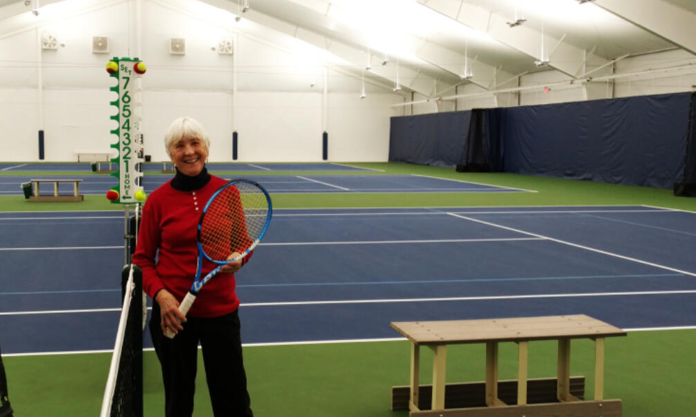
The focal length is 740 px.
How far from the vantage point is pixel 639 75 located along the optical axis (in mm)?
23197

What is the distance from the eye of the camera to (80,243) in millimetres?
10296

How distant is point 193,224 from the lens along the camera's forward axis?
2.99 meters

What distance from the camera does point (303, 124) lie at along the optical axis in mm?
39296

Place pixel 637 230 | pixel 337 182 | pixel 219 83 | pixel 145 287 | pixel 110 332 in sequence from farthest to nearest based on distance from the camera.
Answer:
pixel 219 83
pixel 337 182
pixel 637 230
pixel 110 332
pixel 145 287

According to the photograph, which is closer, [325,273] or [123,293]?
[123,293]

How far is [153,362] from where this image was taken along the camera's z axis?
5.10m

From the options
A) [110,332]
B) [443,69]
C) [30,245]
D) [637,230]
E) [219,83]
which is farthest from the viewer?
[219,83]

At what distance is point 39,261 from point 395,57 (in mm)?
27017

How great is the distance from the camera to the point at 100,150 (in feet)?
119

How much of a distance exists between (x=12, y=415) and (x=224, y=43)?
114ft

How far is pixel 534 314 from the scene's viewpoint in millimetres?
6482

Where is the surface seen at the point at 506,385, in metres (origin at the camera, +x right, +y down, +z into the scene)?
(0.90, 1.01, 4.28)

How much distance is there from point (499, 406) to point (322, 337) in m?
1.99

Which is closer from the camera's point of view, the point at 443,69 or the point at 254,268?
the point at 254,268

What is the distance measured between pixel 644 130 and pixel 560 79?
6.05 m

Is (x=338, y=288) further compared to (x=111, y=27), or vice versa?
(x=111, y=27)

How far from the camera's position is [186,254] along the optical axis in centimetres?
303

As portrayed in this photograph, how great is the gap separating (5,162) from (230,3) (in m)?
13.1

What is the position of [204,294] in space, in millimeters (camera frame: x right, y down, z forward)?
(-583, 350, 3022)

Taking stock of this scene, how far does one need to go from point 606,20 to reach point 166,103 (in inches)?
882

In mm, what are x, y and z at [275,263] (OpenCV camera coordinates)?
(-874, 660, 8954)

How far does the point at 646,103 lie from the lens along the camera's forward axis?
21861 millimetres
